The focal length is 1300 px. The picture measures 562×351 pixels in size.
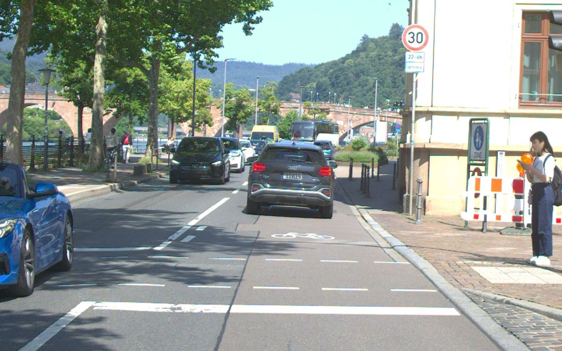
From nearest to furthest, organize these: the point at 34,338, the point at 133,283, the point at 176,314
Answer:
the point at 34,338 < the point at 176,314 < the point at 133,283

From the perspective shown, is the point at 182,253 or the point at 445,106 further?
the point at 445,106

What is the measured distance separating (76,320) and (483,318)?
3468mm

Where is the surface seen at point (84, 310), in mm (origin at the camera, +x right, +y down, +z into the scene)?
(-1695, 1159, 11258)

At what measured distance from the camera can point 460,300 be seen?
12.5 metres

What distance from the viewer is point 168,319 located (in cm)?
1100

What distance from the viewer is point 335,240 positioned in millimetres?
20275

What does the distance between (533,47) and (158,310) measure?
18204mm

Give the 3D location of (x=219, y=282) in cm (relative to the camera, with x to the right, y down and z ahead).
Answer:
(-65, 113, 1376)

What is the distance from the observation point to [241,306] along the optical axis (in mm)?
12031

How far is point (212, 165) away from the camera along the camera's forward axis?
4223 centimetres

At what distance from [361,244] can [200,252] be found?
3251 mm

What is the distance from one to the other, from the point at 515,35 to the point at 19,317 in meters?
19.0

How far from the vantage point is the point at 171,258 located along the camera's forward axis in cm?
1632

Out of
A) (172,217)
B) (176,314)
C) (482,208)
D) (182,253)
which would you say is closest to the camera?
(176,314)

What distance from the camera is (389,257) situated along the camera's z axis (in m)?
17.6

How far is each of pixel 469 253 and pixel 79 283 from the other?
6.64 m

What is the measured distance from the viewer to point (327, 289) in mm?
13419

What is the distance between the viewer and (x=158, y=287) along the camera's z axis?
13117 millimetres

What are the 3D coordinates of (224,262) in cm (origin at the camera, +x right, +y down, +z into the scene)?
(-70, 107, 1606)

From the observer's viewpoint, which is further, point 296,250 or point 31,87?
point 31,87

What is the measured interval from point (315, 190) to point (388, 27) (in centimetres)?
484

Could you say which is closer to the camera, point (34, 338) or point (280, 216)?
point (34, 338)
